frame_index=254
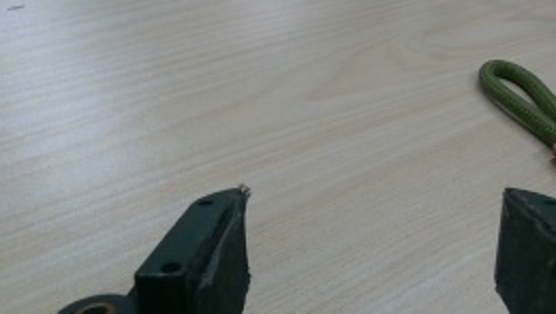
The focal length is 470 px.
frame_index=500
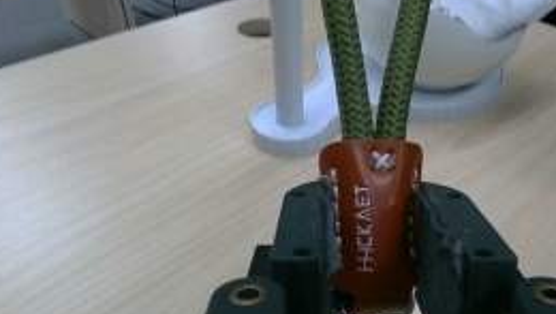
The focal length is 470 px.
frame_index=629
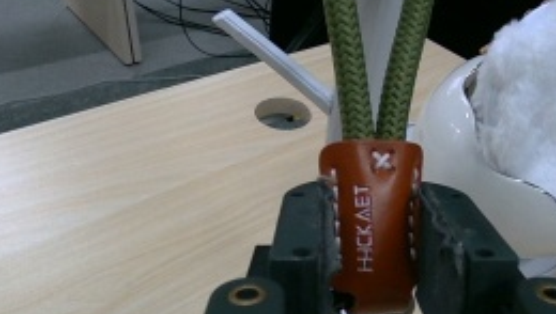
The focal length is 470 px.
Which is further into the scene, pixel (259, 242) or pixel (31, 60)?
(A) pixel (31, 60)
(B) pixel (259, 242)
A
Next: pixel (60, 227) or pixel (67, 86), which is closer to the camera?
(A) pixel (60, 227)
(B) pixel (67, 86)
A
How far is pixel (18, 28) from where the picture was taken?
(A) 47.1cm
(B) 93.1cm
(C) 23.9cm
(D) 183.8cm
D
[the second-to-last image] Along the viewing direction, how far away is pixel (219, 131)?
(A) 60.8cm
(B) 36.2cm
B
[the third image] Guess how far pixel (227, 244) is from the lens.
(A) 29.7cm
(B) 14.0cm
A
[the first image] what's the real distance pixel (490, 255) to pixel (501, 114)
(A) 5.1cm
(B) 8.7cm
B
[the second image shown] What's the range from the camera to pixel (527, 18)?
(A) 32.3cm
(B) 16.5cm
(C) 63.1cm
A
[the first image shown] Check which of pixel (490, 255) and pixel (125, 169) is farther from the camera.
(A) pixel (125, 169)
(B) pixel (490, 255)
A
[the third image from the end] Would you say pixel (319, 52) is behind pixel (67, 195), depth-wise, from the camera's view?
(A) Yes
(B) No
A
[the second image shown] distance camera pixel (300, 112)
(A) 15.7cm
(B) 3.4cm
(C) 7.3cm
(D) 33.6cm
D
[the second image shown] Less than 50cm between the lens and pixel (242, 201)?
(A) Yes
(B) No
A
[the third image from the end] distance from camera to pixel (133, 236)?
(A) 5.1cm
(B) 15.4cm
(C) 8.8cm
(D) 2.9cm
B
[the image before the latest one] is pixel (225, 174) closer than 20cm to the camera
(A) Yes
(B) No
B
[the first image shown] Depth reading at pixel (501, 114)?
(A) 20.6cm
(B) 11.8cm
A
